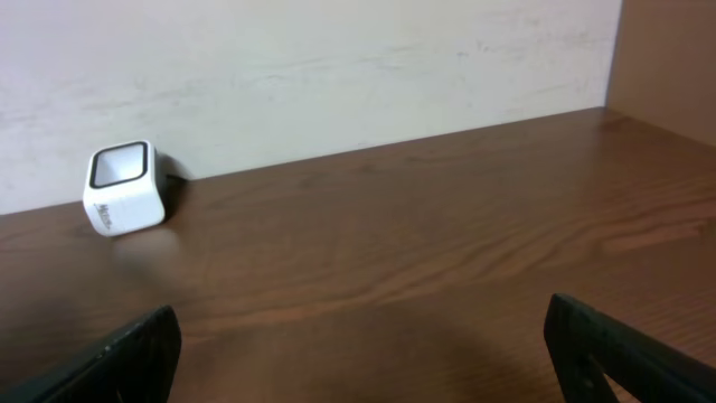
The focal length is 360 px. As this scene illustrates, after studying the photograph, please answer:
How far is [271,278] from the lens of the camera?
36.6cm

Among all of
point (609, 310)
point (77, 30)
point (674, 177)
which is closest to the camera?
point (609, 310)

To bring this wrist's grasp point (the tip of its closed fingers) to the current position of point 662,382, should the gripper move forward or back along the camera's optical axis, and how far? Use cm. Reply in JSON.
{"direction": "back", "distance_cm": 3.3}

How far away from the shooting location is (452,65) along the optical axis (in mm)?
551

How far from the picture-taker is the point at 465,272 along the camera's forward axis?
33.9 centimetres

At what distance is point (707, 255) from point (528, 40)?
0.38 m

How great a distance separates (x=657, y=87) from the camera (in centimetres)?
52.1

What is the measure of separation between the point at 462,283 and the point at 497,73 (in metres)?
0.38

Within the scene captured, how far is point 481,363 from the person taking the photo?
0.26 m

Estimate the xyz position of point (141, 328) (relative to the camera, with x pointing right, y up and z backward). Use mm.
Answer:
(-46, -28, -78)

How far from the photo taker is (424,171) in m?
0.51

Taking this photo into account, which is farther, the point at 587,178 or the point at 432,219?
the point at 587,178

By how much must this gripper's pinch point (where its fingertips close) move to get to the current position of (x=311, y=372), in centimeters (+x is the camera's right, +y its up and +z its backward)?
(-3.2, -9.4, -17.7)

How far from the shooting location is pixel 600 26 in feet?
1.81

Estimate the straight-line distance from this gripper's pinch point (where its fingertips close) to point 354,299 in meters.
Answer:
0.24

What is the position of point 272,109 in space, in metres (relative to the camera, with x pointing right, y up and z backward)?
(-0.124, 0.137, -0.546)

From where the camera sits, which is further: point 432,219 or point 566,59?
point 566,59

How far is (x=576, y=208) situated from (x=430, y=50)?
0.983 ft

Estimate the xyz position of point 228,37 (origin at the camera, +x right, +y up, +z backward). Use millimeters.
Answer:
(-172, 222, -492)

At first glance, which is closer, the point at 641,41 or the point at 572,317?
the point at 572,317

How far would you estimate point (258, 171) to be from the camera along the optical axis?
1.908 ft

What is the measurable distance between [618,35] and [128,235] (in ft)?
2.54

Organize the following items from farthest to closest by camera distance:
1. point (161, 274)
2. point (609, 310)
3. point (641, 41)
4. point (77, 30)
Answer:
point (641, 41) → point (77, 30) → point (161, 274) → point (609, 310)

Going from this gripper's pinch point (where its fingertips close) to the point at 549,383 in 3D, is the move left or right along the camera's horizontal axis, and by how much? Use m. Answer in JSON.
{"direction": "right", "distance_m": 0.131}

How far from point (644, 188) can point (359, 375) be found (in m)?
0.39

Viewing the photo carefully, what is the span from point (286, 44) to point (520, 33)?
1.140 ft

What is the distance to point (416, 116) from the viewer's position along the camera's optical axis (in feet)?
1.92
